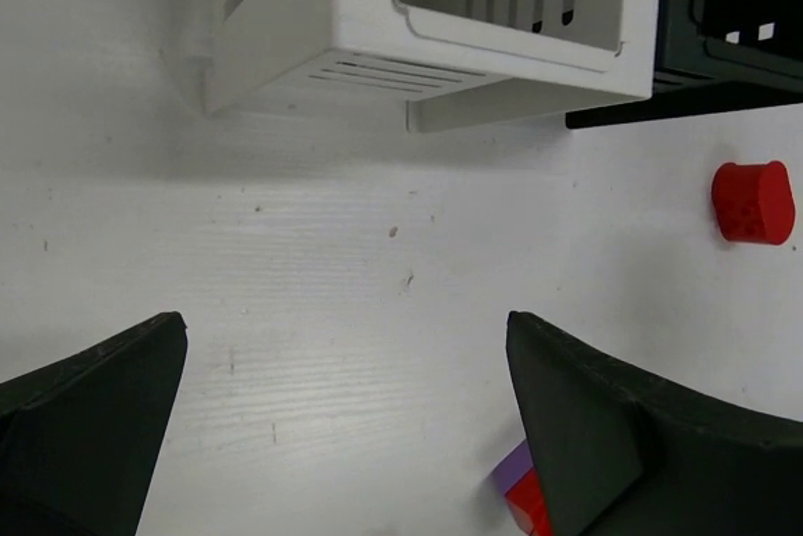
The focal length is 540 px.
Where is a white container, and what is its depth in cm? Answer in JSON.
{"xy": [407, 13], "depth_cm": 12.0}
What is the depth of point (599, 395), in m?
0.091
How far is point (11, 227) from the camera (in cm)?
20.1
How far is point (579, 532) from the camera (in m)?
0.101
